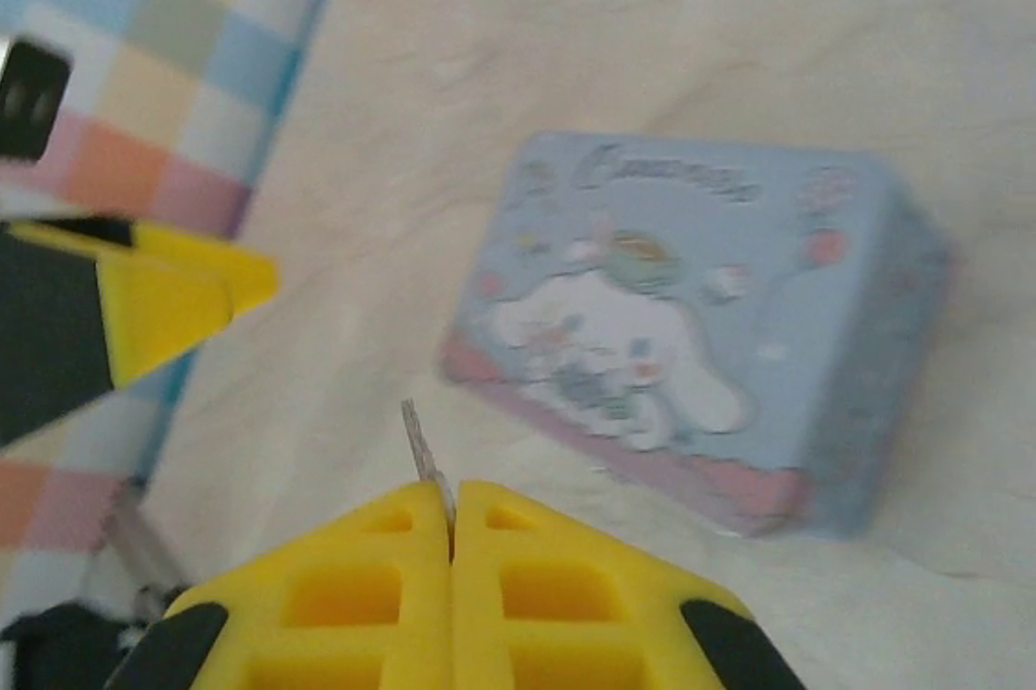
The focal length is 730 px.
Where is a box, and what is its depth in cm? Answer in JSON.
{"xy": [707, 313], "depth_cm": 25.3}
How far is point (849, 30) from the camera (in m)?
0.328
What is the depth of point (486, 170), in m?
0.490
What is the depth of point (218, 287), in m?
0.209
